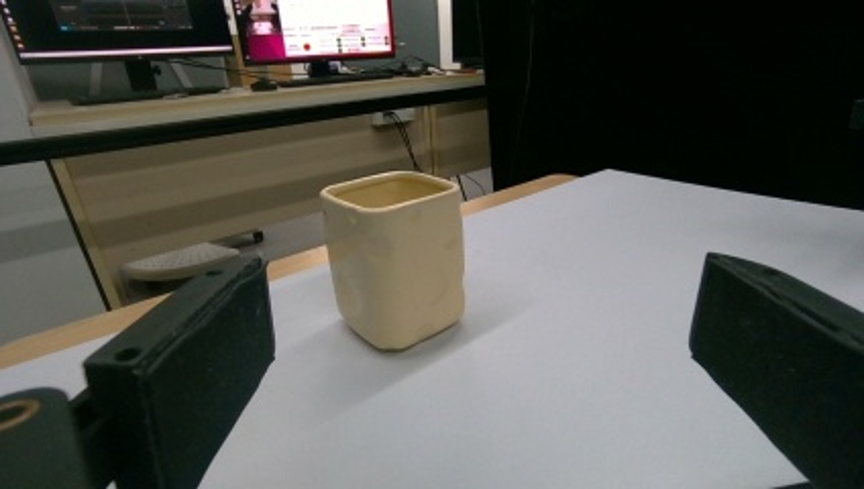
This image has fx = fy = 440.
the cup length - 0.14 metres
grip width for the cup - 0.09 metres
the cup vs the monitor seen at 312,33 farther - The monitor
